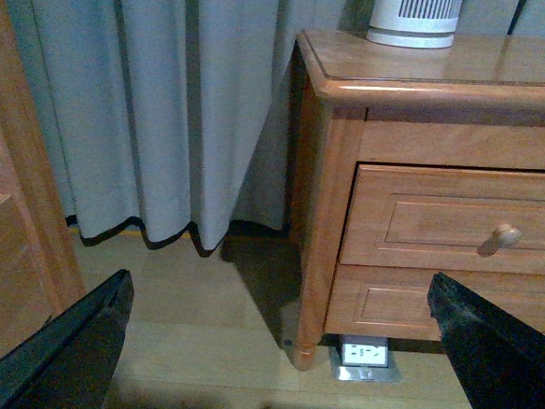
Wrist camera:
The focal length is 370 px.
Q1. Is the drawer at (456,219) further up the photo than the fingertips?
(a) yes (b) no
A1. (a) yes

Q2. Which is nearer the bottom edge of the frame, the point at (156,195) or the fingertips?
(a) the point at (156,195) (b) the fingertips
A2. (b) the fingertips

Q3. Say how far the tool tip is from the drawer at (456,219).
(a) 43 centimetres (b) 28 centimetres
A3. (a) 43 centimetres

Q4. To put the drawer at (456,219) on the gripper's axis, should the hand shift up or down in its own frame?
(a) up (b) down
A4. (b) down

